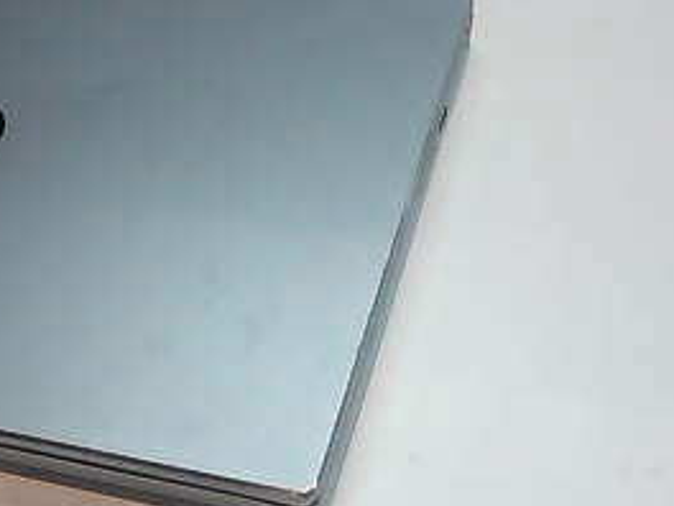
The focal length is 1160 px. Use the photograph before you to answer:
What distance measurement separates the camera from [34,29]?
43.2cm

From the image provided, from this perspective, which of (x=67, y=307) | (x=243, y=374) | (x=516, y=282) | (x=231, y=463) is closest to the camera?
(x=231, y=463)

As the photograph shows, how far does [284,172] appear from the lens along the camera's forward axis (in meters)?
0.364

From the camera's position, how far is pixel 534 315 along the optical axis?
0.343 metres

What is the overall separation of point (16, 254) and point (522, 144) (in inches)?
6.71

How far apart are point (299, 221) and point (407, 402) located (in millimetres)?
64

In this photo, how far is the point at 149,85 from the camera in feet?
1.315

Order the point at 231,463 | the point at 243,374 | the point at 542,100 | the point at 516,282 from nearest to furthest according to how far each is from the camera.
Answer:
the point at 231,463 < the point at 243,374 < the point at 516,282 < the point at 542,100

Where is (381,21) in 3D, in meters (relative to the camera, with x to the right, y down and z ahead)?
(0.016, -0.082, 0.420)

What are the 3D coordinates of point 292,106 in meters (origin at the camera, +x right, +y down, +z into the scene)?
(-0.015, -0.049, 0.387)

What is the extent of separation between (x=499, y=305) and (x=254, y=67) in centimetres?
12.4

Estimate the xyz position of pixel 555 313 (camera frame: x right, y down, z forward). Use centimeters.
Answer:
(6.1, 1.7, 34.2)

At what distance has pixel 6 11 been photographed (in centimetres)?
44.3

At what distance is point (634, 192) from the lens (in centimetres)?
37.8

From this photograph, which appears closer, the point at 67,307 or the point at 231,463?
the point at 231,463

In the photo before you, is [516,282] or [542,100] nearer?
[516,282]

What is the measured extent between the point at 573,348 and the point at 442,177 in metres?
0.081

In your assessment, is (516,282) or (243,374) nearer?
(243,374)

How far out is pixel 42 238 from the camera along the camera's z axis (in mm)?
347

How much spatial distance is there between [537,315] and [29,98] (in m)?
0.189

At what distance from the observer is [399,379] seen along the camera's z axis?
1.075ft

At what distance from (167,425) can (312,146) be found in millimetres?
116

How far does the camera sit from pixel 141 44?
16.52 inches
